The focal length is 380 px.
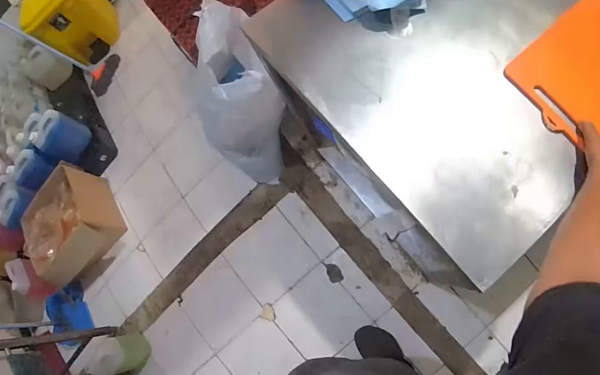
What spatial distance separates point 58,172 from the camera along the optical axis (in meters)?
1.463

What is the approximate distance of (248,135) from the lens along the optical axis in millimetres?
1168

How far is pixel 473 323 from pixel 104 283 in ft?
5.318

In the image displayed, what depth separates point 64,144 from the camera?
1.492 metres

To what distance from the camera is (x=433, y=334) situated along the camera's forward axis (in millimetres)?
1253

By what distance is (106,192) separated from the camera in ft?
5.328

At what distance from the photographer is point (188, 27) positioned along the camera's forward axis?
129.6 cm

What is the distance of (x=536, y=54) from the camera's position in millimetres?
549

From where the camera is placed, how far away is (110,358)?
4.163 ft

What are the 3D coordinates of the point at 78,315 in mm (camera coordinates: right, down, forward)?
(-1111, 577, 1532)

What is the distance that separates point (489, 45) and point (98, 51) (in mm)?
2050

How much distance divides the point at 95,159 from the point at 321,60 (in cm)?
145.3

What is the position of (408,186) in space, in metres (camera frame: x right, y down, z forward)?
(0.165, -0.003, 0.559)

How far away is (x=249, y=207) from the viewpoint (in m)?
1.528

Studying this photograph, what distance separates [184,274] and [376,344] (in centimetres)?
84.1

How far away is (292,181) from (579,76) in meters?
1.099

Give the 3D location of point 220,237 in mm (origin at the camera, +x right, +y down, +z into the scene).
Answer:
(-329, 200, 1521)

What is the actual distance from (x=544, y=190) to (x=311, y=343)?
42.33 inches
